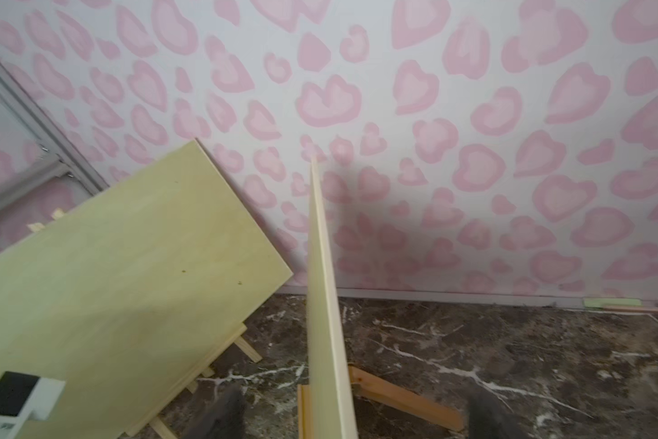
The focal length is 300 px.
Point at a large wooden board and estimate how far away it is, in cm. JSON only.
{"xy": [112, 299], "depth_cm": 47.3}
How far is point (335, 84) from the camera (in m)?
0.41
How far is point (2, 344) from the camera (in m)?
0.41
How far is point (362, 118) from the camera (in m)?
0.43
